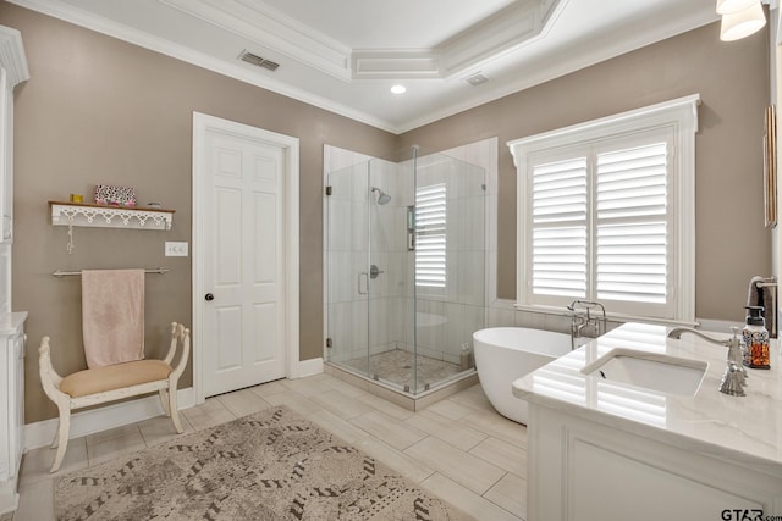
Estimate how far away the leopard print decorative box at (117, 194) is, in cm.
248.4
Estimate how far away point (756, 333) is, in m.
1.189
